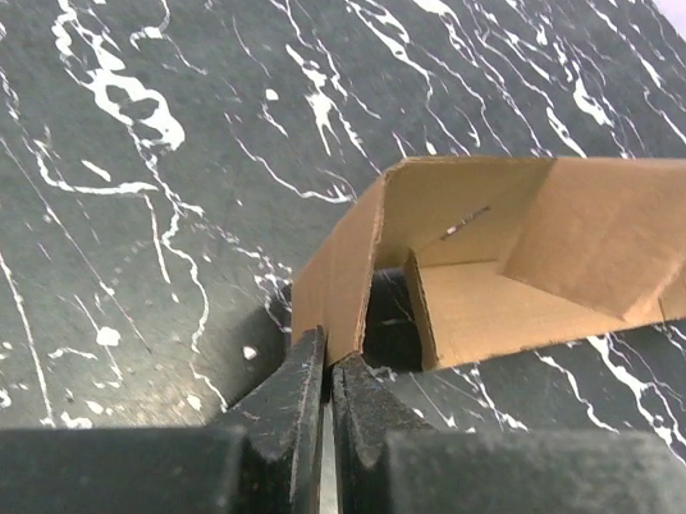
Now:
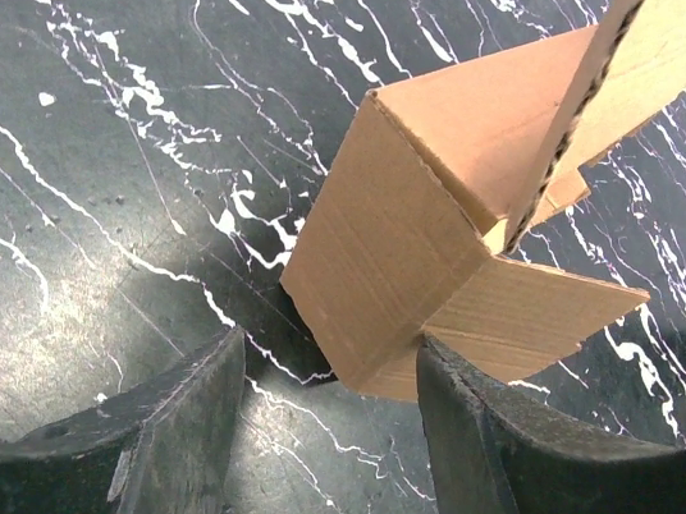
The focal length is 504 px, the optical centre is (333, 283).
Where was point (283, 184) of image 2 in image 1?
[451, 422]
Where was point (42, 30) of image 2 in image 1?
[251, 283]
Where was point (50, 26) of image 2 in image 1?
[257, 278]
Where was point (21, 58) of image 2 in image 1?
[232, 313]
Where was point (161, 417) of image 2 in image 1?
on the gripper
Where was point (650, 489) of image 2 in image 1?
on the gripper
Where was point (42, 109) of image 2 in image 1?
[246, 363]
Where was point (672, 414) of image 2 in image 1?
out of view
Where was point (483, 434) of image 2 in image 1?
on the gripper
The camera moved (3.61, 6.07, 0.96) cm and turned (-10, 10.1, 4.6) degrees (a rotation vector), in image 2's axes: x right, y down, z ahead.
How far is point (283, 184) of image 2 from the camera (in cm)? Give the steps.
Same point in image 1: (451, 422)
Lens distortion: small
With the camera's turn undone = (451, 422) rotated by (10, -10.1, -4.6) degrees = (365, 323)
Disparity in y = 323 - 184 = 139 px
Pixels from centre = 323 - 283 = 40 px
Depth = (focal length * move down - pixels from centre * move ahead) / disparity = (504 * 6.07 - 40 * 0.96) / 139 = (3059.28 - 38.4) / 139 = 3020.88 / 139 = 21.7 cm
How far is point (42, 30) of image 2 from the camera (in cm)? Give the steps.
Same point in image 1: (251, 283)
Lens distortion: small
With the camera's turn undone = (251, 283) rotated by (10, -10.1, -4.6) degrees = (151, 203)
Disparity in y = 203 - 30 = 173 px
Pixels from centre = 203 - 283 = -80 px
Depth = (focal length * move down - pixels from centre * move ahead) / disparity = (504 * 6.07 - (-80) * 0.96) / 173 = (3059.28 - (-76.8)) / 173 = 3136.08 / 173 = 18.1 cm
